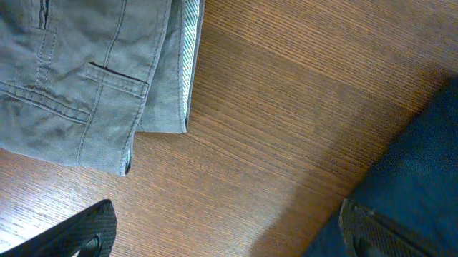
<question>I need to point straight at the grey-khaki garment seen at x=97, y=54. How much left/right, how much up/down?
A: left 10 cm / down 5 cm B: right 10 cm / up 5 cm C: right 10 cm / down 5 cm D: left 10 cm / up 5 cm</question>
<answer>D</answer>
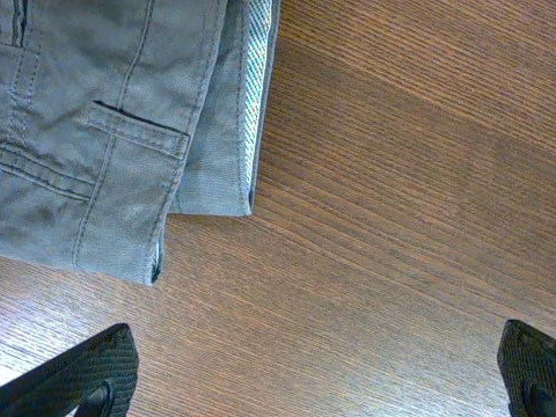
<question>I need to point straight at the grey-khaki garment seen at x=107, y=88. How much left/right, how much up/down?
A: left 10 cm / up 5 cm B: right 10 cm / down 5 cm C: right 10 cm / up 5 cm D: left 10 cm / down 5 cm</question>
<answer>A</answer>
